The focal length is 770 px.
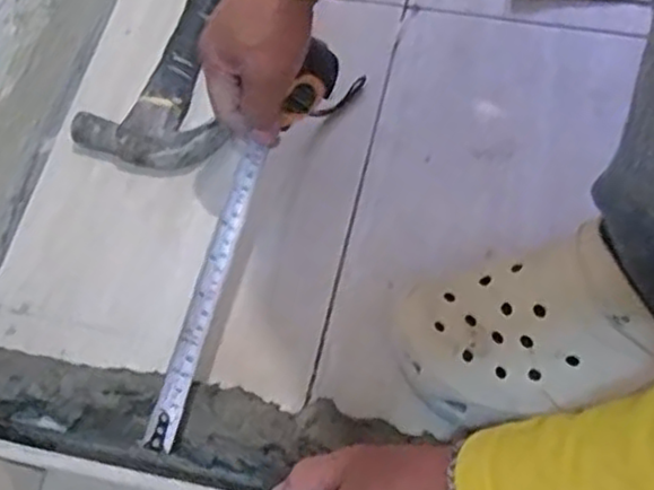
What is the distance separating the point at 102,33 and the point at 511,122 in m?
0.364

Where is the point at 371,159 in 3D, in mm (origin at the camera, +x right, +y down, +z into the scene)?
(35, -68, 615)

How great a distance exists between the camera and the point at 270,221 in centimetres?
59.2

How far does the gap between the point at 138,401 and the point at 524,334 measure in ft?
0.831

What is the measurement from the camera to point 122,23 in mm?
694

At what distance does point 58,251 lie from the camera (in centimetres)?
61.1

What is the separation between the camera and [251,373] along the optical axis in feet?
1.789

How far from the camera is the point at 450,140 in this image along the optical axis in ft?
2.022

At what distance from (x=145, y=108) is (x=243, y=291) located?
0.170 m

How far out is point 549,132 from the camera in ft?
1.977

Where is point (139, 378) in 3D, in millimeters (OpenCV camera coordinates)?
(-120, 86, 500)

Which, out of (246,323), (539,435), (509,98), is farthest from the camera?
(509,98)

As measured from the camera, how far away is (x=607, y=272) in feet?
1.550

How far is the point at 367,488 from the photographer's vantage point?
1.370 ft

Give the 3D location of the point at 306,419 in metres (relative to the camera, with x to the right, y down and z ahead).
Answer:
(-0.013, 0.110, 0.489)

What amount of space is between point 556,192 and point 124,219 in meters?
0.337

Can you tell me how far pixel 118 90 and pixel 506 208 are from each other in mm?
337

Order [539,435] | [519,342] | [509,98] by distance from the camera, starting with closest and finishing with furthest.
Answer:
[539,435] → [519,342] → [509,98]

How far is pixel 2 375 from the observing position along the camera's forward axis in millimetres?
523

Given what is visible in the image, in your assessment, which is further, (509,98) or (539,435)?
(509,98)

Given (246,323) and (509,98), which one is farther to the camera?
(509,98)

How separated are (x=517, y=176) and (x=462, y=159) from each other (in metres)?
0.045

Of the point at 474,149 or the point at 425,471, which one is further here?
the point at 474,149
